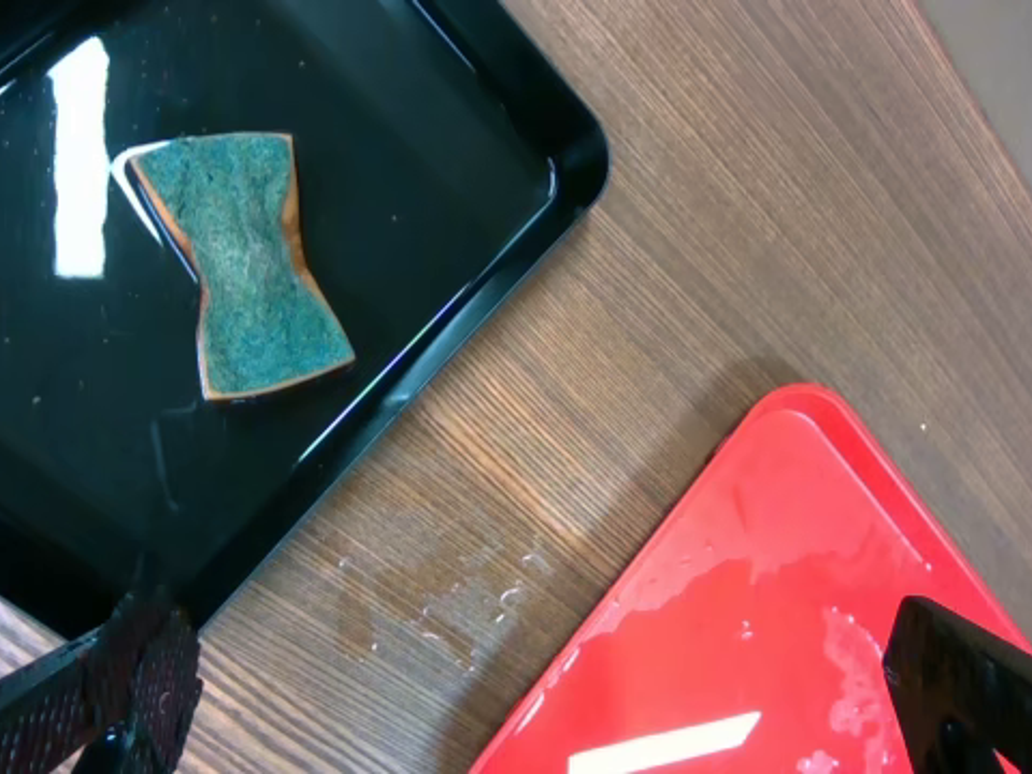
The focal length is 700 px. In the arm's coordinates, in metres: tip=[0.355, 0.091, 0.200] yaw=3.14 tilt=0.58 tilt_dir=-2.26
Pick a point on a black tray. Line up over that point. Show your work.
Black tray: pixel (50, 459)
Where the gripper would land: (352, 469)
Offset right in the image ≈ -0.103 m
Offset up in the image ≈ 0.006 m
Image right, in the arm's axes = (cos(yaw), sin(yaw)) = (cos(3.14), sin(3.14)) = (-1.000, 0.002)
Image up, in the arm's axes = (-sin(yaw), cos(yaw)) = (-0.002, -1.000)
Move = offset right × image right + offset up × image up = -0.103 × (-1.000, 0.002) + 0.006 × (-0.002, -1.000) = (0.103, -0.006) m
Target = tip + move = (0.355, 0.091) + (0.103, -0.006) = (0.458, 0.085) m
Distance to move = √(0.103² + (-0.006)²) = 0.103 m
Lined up to begin with (within 0.02 m)? 0.103 ≥ 0.02, so no
